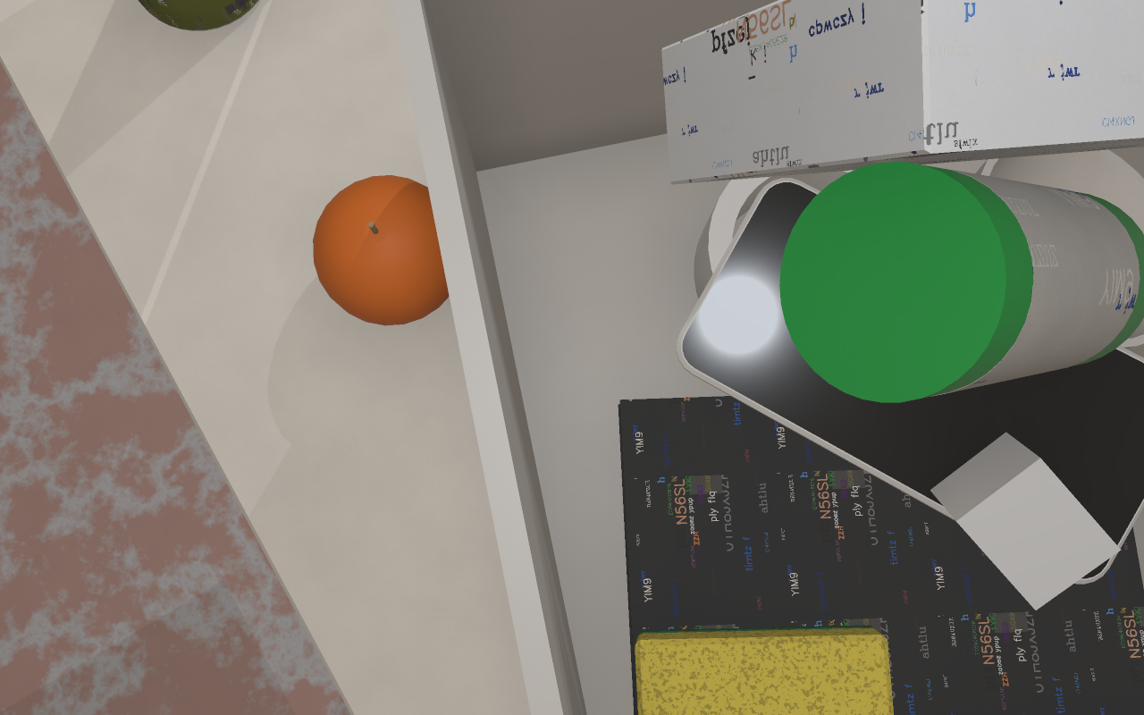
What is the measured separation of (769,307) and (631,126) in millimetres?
173

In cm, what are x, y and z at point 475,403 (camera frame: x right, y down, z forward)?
(-2.4, 1.2, 23.2)

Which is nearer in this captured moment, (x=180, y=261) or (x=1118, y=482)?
(x=1118, y=482)

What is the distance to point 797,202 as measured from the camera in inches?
12.35

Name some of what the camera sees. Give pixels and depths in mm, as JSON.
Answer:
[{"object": "bottle", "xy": [955, 281], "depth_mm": 195}]

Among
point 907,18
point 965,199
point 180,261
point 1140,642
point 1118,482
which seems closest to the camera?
point 907,18

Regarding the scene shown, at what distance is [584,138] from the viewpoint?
454mm

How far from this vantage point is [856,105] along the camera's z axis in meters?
0.183

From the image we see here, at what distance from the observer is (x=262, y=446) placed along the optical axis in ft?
1.472

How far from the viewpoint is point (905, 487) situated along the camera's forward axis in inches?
11.95

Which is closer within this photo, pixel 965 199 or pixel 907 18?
pixel 907 18

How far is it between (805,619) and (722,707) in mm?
75

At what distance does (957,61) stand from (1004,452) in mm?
157

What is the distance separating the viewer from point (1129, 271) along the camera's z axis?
0.247 meters

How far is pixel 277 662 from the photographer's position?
4.306 feet

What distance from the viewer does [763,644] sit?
343 millimetres

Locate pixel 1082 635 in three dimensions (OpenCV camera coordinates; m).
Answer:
(0.222, 0.121, 0.400)

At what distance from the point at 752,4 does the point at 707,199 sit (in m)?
0.124
